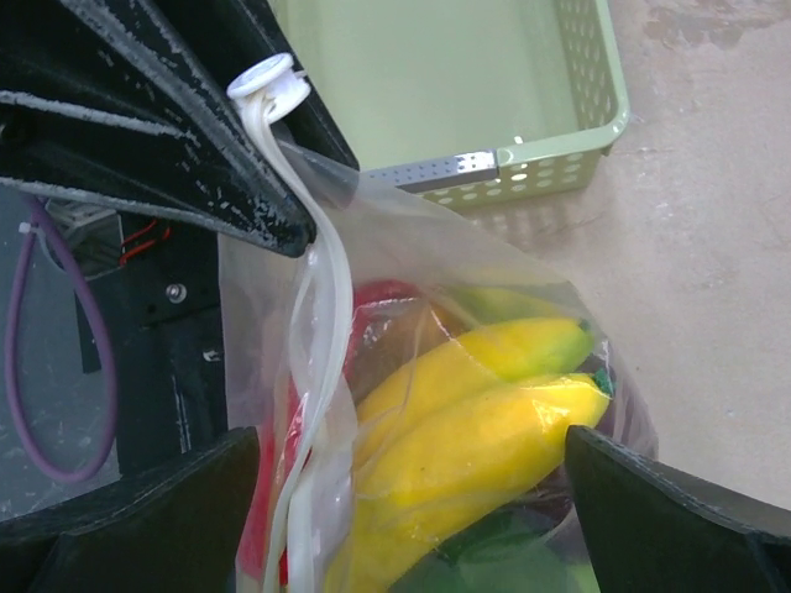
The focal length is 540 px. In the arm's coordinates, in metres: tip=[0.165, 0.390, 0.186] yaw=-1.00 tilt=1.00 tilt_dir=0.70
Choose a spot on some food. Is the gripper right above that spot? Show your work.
Food: pixel (477, 450)
Going straight down, the gripper lands at: (409, 435)
Error right in the image ≈ 0.019 m
Error up in the image ≈ -0.004 m
Image right, in the arm's axes = (cos(yaw), sin(yaw)) = (cos(-1.00), sin(-1.00)) = (0.540, -0.841)
Image up, in the arm's axes = (-sin(yaw), cos(yaw)) = (0.841, 0.540)
Move = error right * image right + error up * image up = 0.019 * (0.540, -0.841) + (-0.004) * (0.841, 0.540) = (0.007, -0.018) m
Target = tip + move = (0.165, 0.390) + (0.007, -0.018) = (0.172, 0.372) m
Distance to move = sqrt(0.007^2 + (-0.018)^2) = 0.019 m
Lined up (within 0.02 m)? 0.019 < 0.02, so yes
